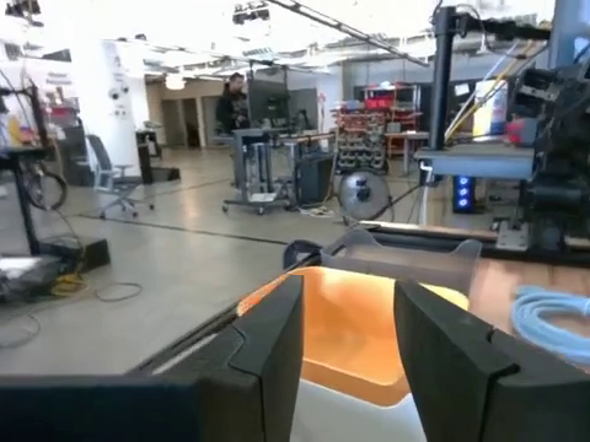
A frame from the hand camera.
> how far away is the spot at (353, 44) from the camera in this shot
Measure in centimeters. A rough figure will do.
517 cm
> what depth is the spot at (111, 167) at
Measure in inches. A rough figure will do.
209 in
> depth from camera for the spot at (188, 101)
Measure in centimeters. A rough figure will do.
624 cm
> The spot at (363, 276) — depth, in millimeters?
444 mm
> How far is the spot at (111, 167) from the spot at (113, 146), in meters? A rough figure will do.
0.28 m
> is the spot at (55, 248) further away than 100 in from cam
Yes
